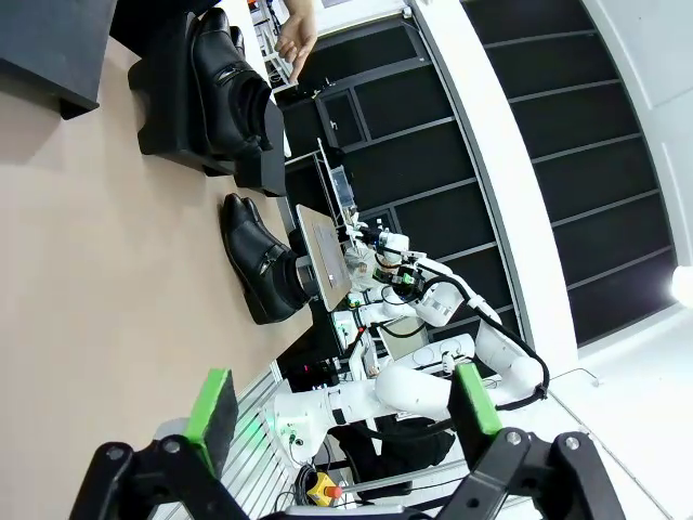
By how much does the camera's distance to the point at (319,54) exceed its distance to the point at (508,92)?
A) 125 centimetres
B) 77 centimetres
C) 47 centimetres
B
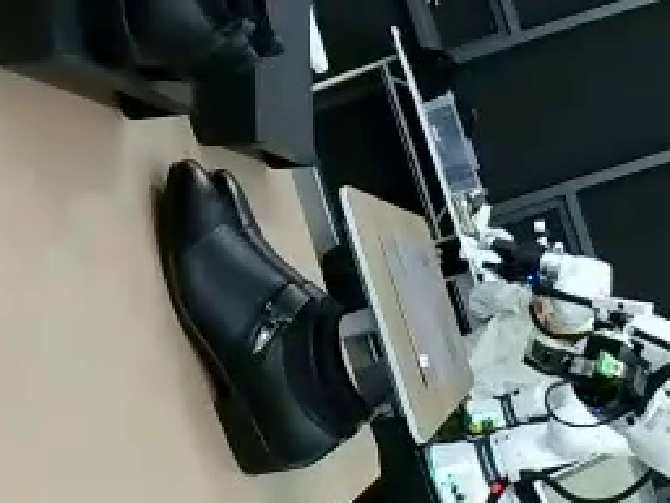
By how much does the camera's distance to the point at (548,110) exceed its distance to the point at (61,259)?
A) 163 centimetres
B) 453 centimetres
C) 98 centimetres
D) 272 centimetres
B
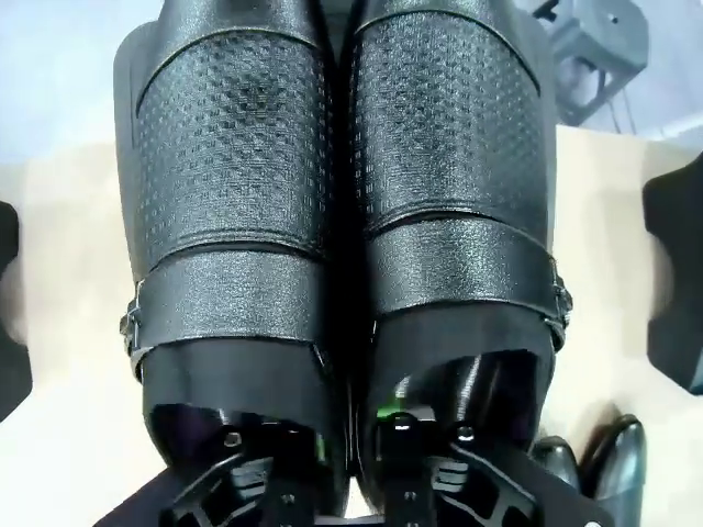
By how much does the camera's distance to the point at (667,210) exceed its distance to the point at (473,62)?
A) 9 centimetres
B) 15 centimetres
B
